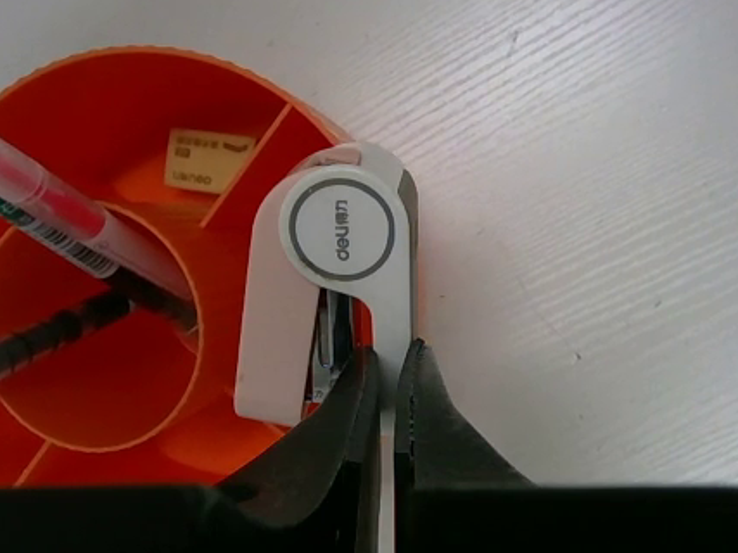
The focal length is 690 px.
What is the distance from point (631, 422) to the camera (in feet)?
0.863

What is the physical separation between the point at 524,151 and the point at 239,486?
0.704ft

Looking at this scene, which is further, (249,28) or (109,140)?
(249,28)

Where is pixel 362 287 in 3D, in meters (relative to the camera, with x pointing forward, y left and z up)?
(0.139, 0.001, -0.002)

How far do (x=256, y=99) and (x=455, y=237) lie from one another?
0.328 ft

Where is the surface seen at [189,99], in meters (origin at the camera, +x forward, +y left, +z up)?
(0.225, 0.058, 0.057)

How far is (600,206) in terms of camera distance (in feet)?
0.853

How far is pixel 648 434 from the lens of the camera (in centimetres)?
26.2

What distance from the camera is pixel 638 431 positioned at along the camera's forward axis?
0.263 meters

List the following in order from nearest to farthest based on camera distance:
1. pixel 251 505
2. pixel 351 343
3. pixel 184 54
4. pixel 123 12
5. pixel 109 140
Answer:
1. pixel 251 505
2. pixel 351 343
3. pixel 184 54
4. pixel 109 140
5. pixel 123 12

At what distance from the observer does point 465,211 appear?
271mm

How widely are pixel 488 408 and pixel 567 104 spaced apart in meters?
0.124

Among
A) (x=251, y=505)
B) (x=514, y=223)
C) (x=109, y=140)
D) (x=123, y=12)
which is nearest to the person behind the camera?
(x=251, y=505)

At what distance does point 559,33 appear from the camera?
0.259 metres

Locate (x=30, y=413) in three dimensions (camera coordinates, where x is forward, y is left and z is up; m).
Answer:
(0.181, 0.086, -0.035)

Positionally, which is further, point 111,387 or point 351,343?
point 111,387

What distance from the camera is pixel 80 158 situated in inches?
9.64

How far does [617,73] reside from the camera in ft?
0.838

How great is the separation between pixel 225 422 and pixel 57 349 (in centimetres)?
9.0

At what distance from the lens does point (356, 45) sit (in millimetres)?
274

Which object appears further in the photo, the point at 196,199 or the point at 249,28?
the point at 249,28

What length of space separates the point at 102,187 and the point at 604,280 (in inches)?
7.64

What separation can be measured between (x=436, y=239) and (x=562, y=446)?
0.097 meters
